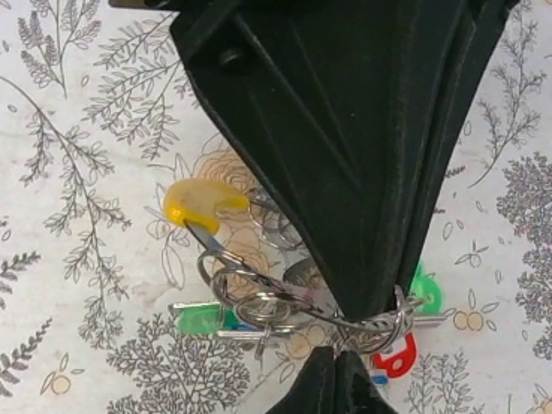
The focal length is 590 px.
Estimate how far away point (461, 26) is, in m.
0.12
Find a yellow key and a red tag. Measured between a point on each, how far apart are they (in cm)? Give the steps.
Yellow key: at (195, 199), depth ≈ 26.1 cm
Red tag: at (398, 359), depth ≈ 27.5 cm
Difference across the image ≈ 11.7 cm
Depth difference = 27.5 - 26.1 = 1.4 cm
Distance = √(difference across the image² + depth difference²) = √(11.7² + 1.4²) = 11.8 cm
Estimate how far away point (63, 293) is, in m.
0.25
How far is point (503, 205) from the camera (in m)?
0.31
